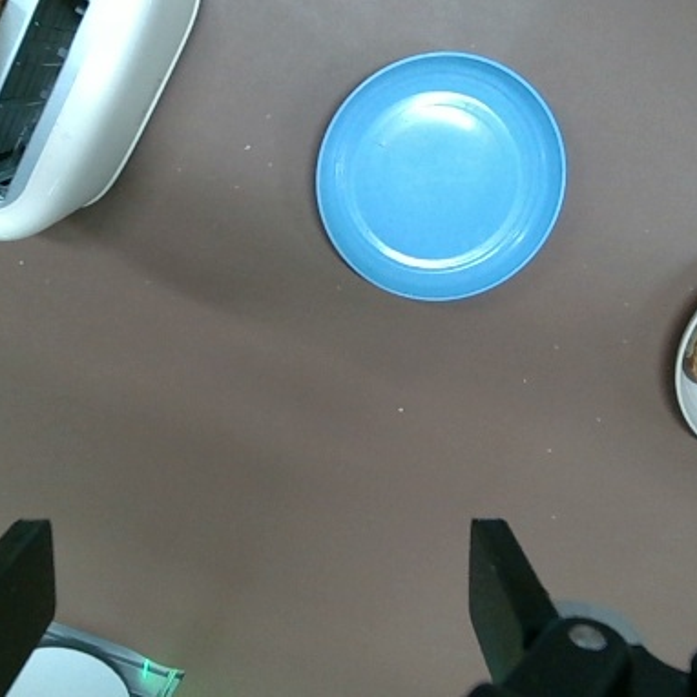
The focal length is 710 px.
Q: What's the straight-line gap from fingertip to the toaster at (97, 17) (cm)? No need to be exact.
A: about 32 centimetres
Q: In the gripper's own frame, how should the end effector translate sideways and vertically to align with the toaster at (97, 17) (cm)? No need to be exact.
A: 11 centimetres to the left / 18 centimetres up
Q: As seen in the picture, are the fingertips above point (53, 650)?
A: yes
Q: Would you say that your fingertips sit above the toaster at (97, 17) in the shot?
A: no
